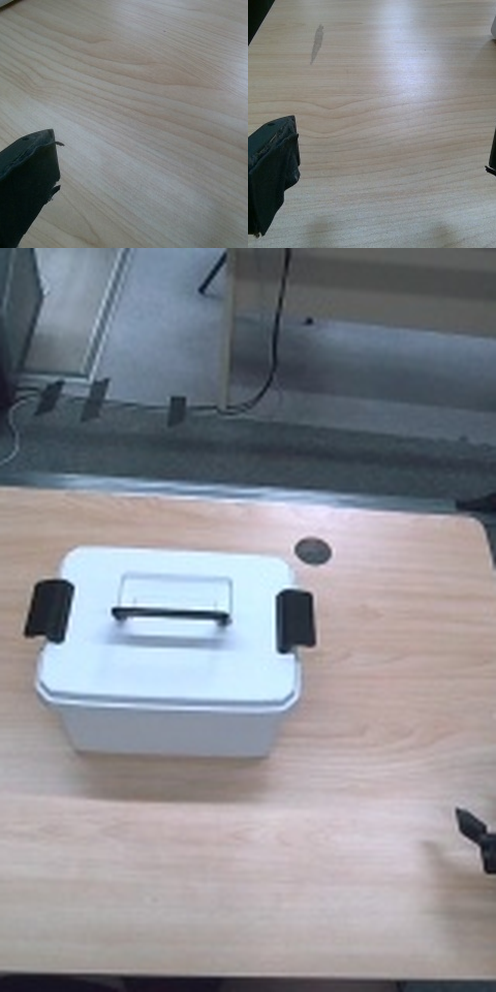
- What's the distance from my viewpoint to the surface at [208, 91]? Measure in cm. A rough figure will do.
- 17 centimetres.
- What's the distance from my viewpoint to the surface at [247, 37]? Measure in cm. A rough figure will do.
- 20 centimetres.
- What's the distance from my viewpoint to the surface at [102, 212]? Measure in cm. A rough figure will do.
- 12 centimetres.
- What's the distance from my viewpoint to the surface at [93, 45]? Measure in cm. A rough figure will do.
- 20 centimetres.
